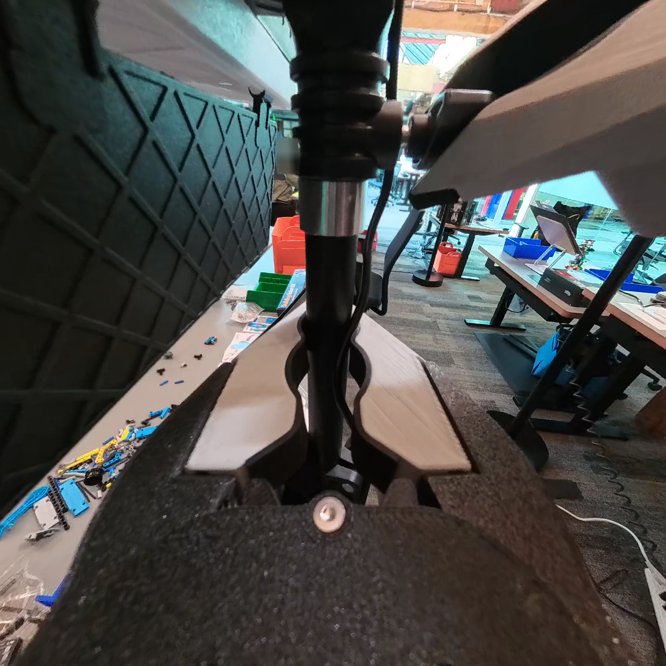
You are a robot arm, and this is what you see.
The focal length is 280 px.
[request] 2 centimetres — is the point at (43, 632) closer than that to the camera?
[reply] Nope
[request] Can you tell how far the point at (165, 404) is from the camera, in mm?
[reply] 776 millimetres, roughly.
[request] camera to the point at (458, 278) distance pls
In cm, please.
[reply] Its depth is about 371.4 centimetres.
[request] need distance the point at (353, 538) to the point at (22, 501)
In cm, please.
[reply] The distance is about 84.6 centimetres.
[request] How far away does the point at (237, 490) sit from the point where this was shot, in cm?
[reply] 6.1 centimetres or so.
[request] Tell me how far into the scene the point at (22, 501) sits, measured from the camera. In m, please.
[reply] It's about 0.549 metres away.
